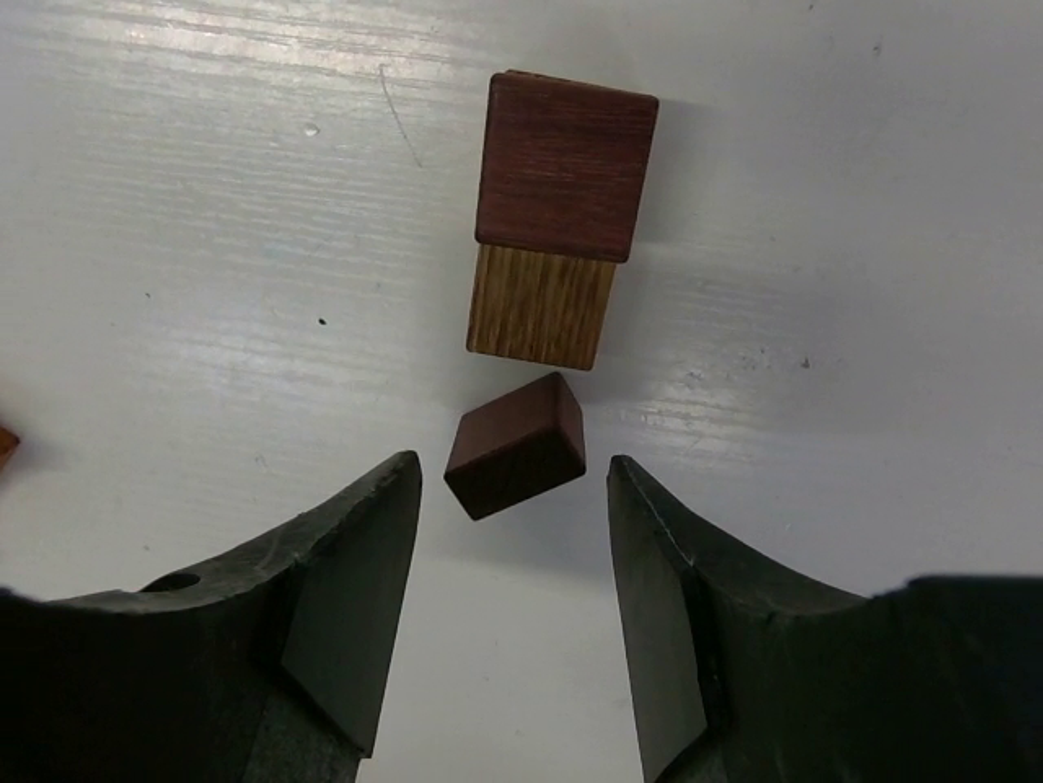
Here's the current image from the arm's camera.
Question: What gripper opening do I need for the dark brown block at (566, 142) (inches)?
Answer: The breadth of the dark brown block at (566, 142) is about 1.1 inches.

Question: What's the distance to the dark brown block at (566, 142) from the camera position (inches)?
Answer: From the viewpoint of this photo, the dark brown block at (566, 142) is 4.4 inches away.

